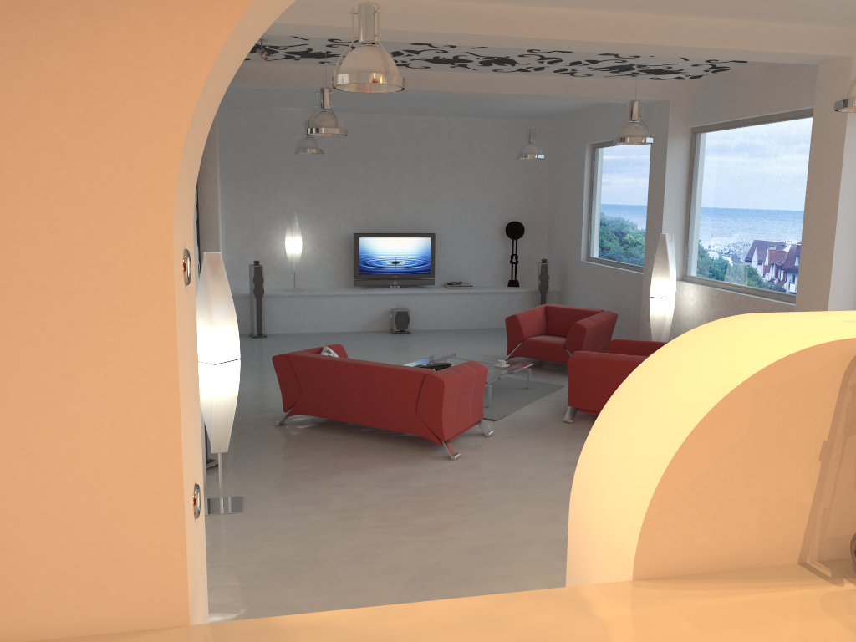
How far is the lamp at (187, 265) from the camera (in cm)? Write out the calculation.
Opposite edges: (186, 249), (187, 285)
True span ≈ 10.1 cm
Span in the image = sqrt((187 - 186)^2 + (285 - 249)^2) = 36 px
Focal length ≈ 740 px
Distance = focal length * true span / span in the image = 740 * 10.1 / 36 = 207.6 cm
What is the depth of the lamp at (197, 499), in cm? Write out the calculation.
Opposite edges: (196, 483), (197, 518)
True span ≈ 10.5 cm
Span in the image = sqrt((197 - 196)^2 + (518 - 483)^2) = 35 px
Distance = focal length * true span / span in the image = 740 * 10.5 / 35 = 222.0 cm
